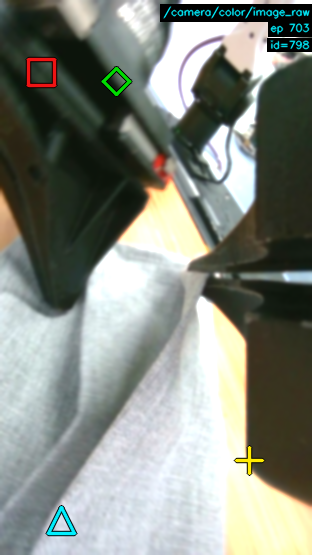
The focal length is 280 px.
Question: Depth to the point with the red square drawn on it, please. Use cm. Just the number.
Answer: 8

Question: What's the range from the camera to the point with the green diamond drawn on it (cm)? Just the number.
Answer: 9

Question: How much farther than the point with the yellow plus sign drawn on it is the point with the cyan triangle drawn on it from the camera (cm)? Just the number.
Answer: 7

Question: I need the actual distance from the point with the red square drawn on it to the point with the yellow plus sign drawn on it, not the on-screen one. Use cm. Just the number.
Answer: 11

